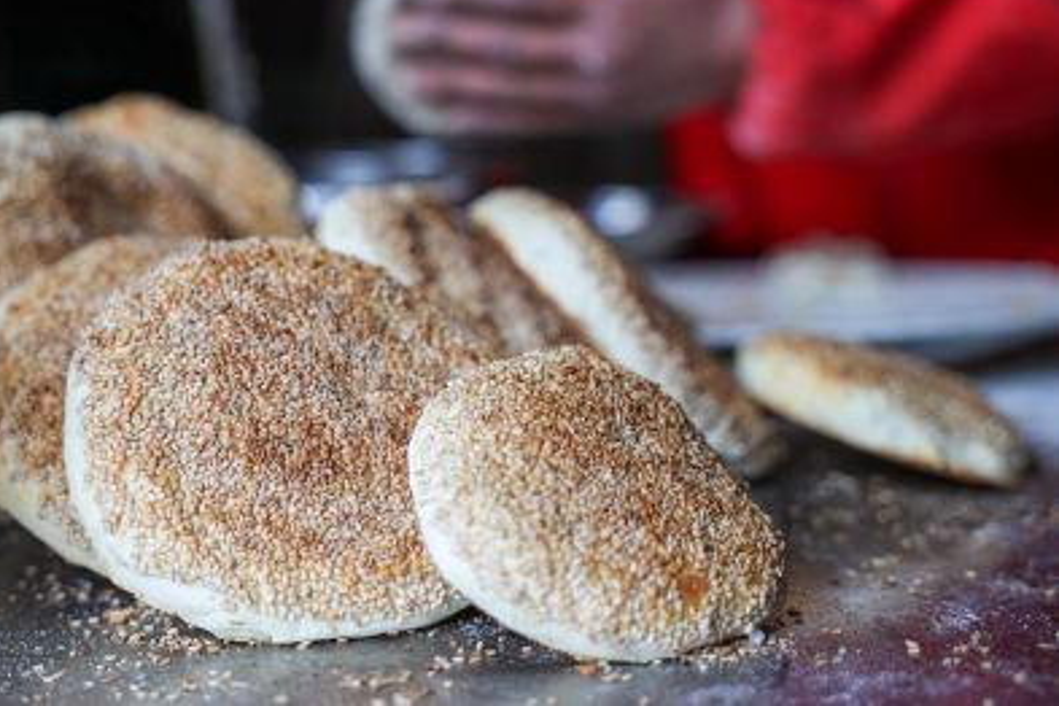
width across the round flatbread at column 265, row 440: 12 centimetres
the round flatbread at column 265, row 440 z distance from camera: 71 centimetres
